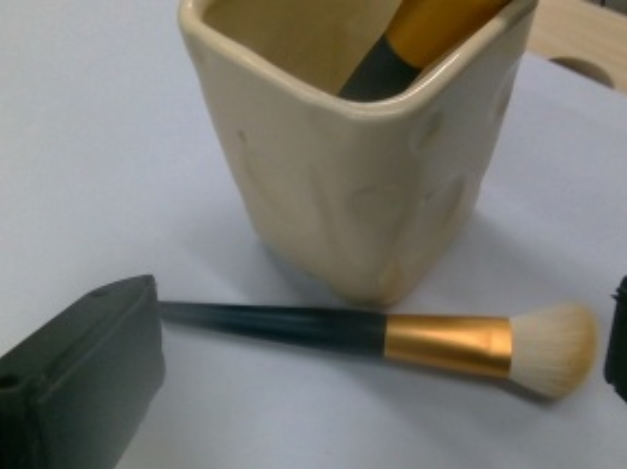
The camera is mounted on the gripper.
the cup seen at x=359, y=173 ↔ the brush seen at x=531, y=347 distance: 3.8 inches
the gold ferrule seen at x=462, y=343 breadth: 0.8 inches
the gold ferrule seen at x=462, y=343 long side: 1.8 inches
